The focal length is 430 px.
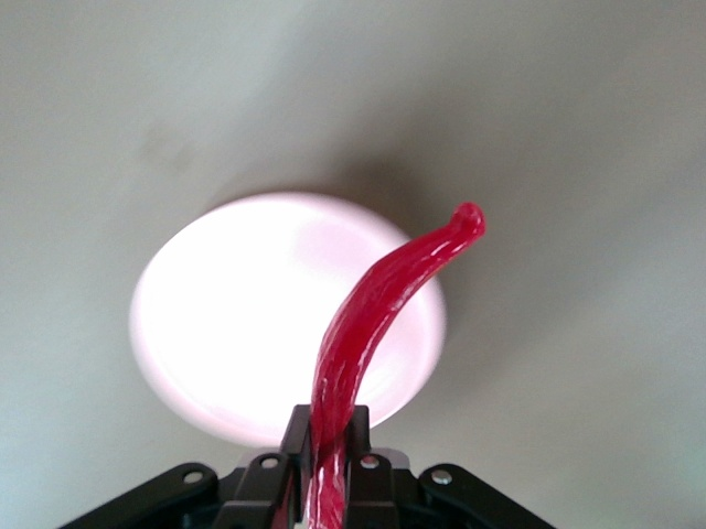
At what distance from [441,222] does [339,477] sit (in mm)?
177

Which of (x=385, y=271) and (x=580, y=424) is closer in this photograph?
(x=385, y=271)

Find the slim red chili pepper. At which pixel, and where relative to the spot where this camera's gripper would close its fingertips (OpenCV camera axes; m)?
[374,320], offset (0.016, -0.046, -0.027)

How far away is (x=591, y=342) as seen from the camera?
1.071 ft

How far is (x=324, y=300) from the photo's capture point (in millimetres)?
291

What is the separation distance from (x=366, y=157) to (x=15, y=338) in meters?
0.280

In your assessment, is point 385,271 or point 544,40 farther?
point 544,40

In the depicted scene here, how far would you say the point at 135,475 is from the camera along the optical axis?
37.3 cm

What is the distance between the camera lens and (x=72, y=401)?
0.332 meters

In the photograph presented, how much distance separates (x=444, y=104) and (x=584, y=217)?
122mm

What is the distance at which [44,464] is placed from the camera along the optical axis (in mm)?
362

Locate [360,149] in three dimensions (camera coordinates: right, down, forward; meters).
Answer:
(0.002, -0.071, 0.253)

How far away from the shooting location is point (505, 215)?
27.6 cm

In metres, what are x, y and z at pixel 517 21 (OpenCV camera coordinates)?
(0.086, -0.132, 0.226)

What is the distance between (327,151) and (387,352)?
5.75 inches

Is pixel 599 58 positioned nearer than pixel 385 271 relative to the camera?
No

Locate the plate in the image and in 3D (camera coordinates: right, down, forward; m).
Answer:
(221,331), at (-0.094, 0.043, 0.298)

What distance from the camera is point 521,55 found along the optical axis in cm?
23.4

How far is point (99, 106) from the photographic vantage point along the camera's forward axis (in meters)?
0.237
